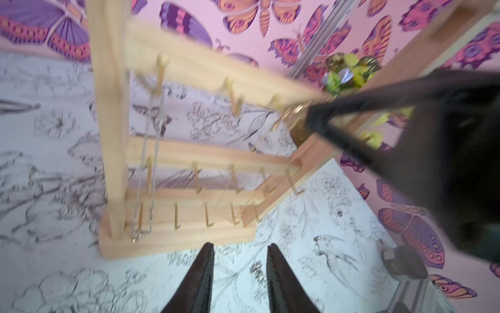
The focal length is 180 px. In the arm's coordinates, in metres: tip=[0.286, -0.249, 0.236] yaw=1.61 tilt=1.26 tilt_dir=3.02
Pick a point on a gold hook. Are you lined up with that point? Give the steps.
Gold hook: pixel (209, 225)
Spot straight below the gripper: (170, 298)
Offset right in the picture ≈ 0.034 m
Offset up in the picture ≈ 0.091 m
Picture right, in the arm's axes = (cos(yaw), sin(yaw)) = (cos(1.61), sin(1.61)) = (-0.039, 0.999)
Picture up, in the arm's axes = (-sin(yaw), cos(yaw)) = (-0.999, -0.039)
Move = offset right · picture right + offset up · picture up = 0.034 · (-0.039, 0.999) + 0.091 · (-0.999, -0.039) = (-0.092, 0.030) m
Goal = tip + move = (0.286, -0.249) + (-0.092, 0.030) = (0.194, -0.219) m
Distance to move = √((-0.092)² + 0.030²) = 0.097 m
Lined up (within 0.02 m)? 0.097 ≥ 0.02, so no
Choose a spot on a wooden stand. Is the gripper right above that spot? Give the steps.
Wooden stand: pixel (129, 39)
Spot straight below the gripper: (170, 298)
Offset right in the picture ≈ -0.087 m
Offset up in the picture ≈ 0.078 m
Picture right, in the arm's axes = (cos(yaw), sin(yaw)) = (cos(1.61), sin(1.61)) = (-0.039, 0.999)
Picture up, in the arm's axes = (-sin(yaw), cos(yaw)) = (-0.999, -0.039)
Move = offset right · picture right + offset up · picture up = -0.087 · (-0.039, 0.999) + 0.078 · (-0.999, -0.039) = (-0.075, -0.090) m
Goal = tip + move = (0.286, -0.249) + (-0.075, -0.090) = (0.211, -0.339) m
Distance to move = √((-0.075)² + (-0.090)²) = 0.117 m
Lined up (within 0.02 m)? 0.117 ≥ 0.02, so no
